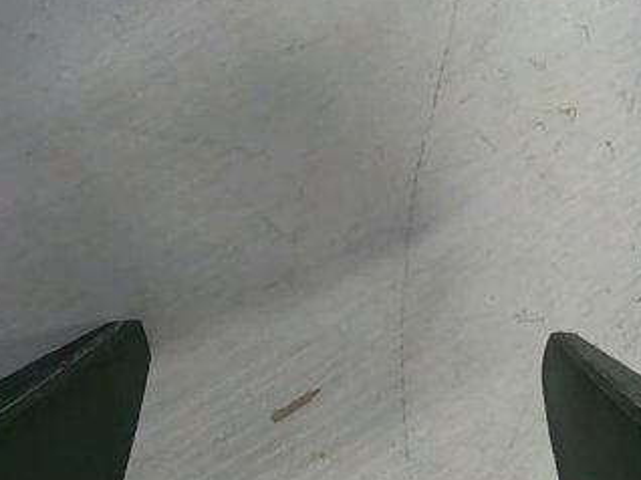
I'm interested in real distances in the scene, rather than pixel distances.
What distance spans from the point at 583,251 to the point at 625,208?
0.61 inches

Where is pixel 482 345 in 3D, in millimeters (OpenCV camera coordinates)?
(40, 26, 194)

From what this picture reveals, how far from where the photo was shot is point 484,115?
0.552 ft

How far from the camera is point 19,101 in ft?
0.425

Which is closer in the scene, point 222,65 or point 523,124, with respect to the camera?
point 222,65

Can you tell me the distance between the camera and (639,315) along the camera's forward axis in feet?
0.703

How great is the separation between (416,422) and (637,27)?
0.350ft

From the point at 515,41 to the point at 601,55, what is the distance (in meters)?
0.025

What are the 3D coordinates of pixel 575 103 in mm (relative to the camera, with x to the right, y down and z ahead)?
(58, -31, 177)

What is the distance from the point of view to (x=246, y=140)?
14.8 centimetres

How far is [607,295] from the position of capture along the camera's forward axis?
206 millimetres

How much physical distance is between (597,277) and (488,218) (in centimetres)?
4.3

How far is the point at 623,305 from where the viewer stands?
0.210m

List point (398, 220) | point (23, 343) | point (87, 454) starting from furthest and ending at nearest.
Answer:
point (398, 220), point (23, 343), point (87, 454)

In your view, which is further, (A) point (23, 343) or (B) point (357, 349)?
(B) point (357, 349)

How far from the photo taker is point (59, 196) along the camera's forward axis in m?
0.138

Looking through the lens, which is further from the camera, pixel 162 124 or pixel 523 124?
pixel 523 124

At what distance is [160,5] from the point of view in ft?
0.436

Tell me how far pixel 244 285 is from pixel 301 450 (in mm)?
47

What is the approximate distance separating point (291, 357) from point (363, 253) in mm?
27

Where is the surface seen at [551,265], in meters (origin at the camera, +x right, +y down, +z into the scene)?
(0.057, 0.006, 0.193)

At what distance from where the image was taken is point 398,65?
155 mm

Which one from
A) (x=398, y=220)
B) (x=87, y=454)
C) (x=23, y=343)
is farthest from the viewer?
(x=398, y=220)
